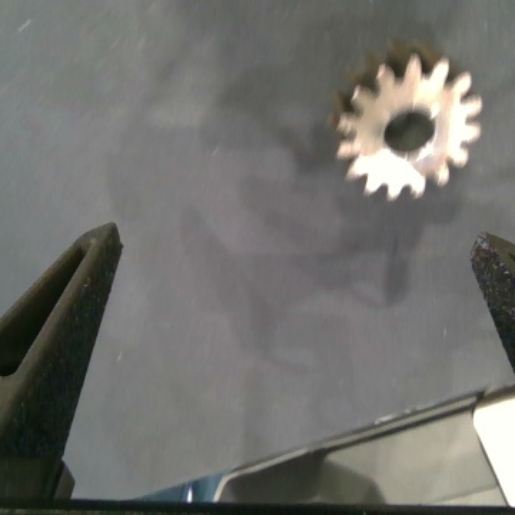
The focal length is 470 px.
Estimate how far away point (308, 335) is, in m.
0.223
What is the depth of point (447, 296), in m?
0.209
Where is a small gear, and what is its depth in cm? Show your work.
Pixel: (411, 86)
Edges: (372, 192), (440, 57)
Span in pixels = sqrt((440 - 372)**2 + (192 - 57)**2) = 151 px
Real span ~ 4.2 cm
Distance = focal length * real span / span in pixels = 470 * 4.2 / 151 = 13.1 cm
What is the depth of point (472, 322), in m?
0.219
